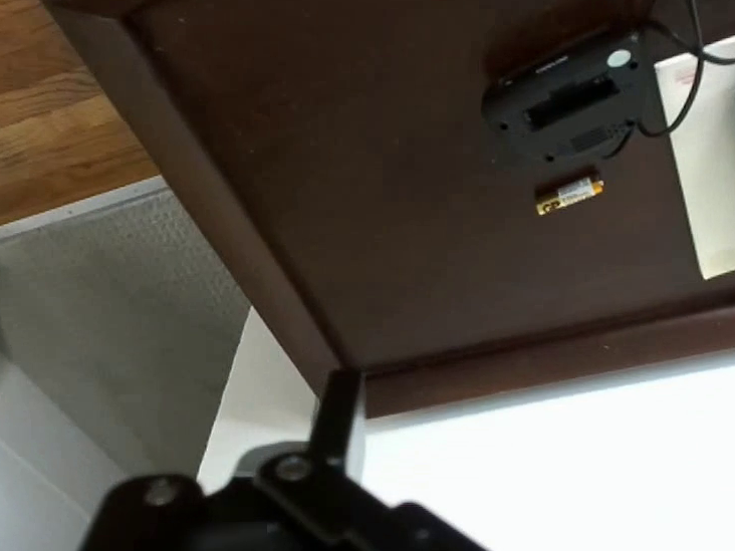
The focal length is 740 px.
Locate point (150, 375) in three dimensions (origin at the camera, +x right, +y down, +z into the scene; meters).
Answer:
(-0.511, 0.239, 1.775)

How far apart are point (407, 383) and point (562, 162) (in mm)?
261

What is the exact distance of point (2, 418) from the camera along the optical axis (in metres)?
1.70

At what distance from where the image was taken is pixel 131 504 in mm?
105

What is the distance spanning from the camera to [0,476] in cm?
165.6

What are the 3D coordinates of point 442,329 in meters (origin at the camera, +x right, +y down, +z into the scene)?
(0.066, 0.048, 0.641)

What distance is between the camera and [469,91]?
494mm

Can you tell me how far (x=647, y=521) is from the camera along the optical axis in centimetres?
53.5

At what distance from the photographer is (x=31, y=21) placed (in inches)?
48.81

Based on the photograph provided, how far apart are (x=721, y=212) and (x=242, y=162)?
35.3 cm

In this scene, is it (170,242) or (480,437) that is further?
(170,242)

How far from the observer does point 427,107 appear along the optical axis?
0.51 m

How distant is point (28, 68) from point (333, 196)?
3.135 ft

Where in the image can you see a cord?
[700, 49]

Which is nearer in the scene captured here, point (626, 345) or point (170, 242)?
point (626, 345)

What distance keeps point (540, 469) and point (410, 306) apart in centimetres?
17.6

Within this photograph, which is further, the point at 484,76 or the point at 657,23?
the point at 484,76

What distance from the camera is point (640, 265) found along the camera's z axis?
0.57 m
